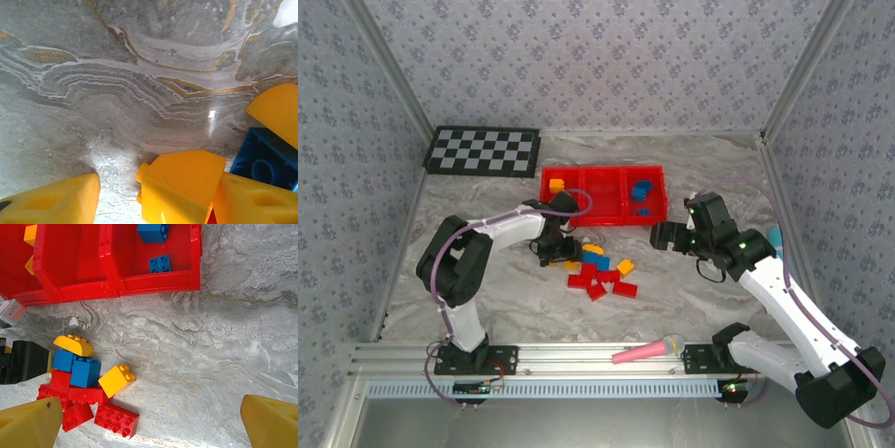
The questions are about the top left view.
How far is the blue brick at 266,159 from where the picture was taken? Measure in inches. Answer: around 3.2in
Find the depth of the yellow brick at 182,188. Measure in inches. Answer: around 2.9in
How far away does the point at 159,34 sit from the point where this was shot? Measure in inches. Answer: around 2.6in
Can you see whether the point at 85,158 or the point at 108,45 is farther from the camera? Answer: the point at 85,158
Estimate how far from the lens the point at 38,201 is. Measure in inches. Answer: around 2.7in
